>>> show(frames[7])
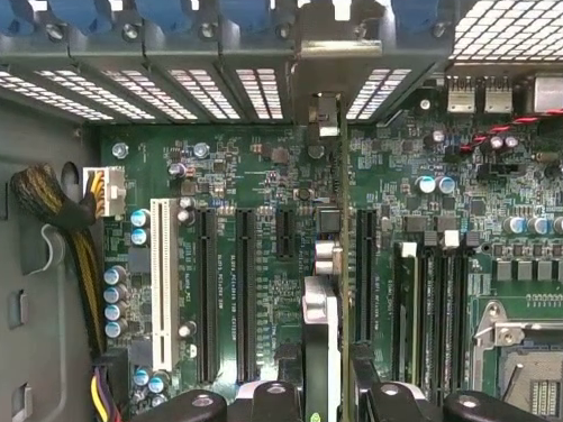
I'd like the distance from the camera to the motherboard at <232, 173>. approx. 22.9 centimeters
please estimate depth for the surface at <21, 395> approx. 17.8 centimeters
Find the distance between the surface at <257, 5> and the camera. approx. 10.9 centimeters
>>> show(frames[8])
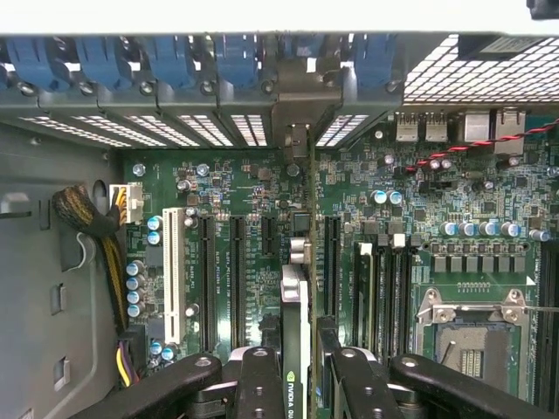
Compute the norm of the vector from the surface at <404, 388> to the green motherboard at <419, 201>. approx. 15.1 centimeters
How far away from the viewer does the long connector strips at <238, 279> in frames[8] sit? approx. 22.6 centimeters
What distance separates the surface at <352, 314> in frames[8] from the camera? approx. 22.8 centimeters
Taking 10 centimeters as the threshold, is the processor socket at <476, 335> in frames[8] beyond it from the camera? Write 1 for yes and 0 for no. 1
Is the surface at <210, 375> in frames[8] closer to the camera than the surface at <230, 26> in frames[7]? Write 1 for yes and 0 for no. 1
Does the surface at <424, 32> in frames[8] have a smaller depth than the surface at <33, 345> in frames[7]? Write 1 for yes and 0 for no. 1
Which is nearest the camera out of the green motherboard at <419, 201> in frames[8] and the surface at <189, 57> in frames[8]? the surface at <189, 57> in frames[8]
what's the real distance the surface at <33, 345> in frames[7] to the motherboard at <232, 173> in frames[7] approx. 11.7 centimeters
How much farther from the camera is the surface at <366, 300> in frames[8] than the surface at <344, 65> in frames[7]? 9.7 centimeters
